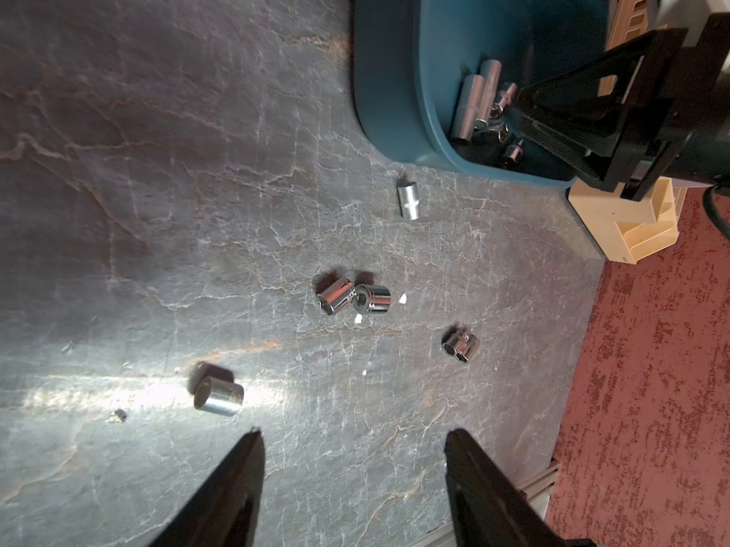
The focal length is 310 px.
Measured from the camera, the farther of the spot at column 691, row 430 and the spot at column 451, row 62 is the spot at column 691, row 430.
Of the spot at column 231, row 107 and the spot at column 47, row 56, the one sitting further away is the spot at column 231, row 107.
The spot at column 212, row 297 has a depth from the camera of 6.1 inches.
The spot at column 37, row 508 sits 4.9 inches from the camera.
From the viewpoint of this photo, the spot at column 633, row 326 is 26.3 inches away.
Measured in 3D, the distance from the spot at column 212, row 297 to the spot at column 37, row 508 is 4.1 inches.
